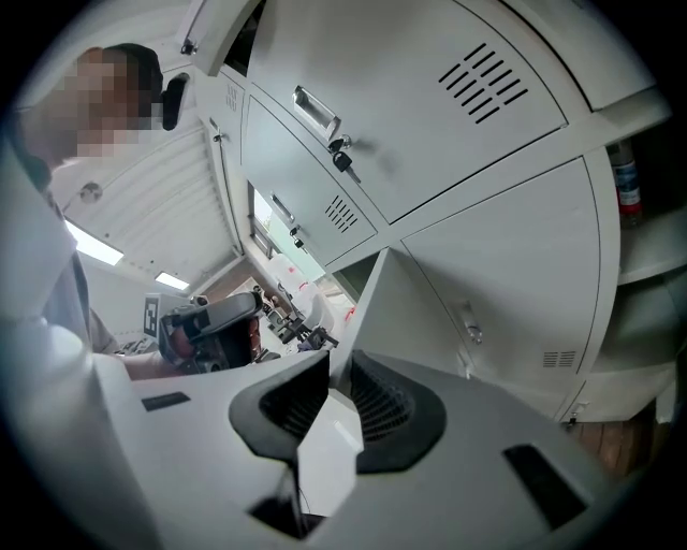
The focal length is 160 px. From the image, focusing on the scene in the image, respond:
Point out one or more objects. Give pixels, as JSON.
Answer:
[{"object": "door", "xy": [413, 313]}]

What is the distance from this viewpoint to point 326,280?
3.006 metres

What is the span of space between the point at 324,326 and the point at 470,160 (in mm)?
1239

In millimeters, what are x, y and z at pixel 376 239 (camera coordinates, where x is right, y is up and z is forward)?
(65, 62, 298)

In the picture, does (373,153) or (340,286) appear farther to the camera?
(340,286)

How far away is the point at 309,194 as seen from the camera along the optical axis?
0.337 metres

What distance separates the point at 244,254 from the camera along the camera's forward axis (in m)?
4.167

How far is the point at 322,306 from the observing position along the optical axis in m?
1.362

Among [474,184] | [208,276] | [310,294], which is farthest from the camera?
[208,276]

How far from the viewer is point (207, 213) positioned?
227.1 centimetres

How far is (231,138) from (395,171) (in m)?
0.550

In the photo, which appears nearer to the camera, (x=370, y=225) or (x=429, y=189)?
(x=429, y=189)

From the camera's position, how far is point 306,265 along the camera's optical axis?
111.69 inches

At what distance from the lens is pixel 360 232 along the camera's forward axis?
31.6 centimetres

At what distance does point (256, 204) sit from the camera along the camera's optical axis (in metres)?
2.645

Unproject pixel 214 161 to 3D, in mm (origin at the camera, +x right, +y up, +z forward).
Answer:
(-1529, 1320, 1409)

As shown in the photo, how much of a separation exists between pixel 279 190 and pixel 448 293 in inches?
18.46

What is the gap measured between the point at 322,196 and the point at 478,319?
39.0 centimetres
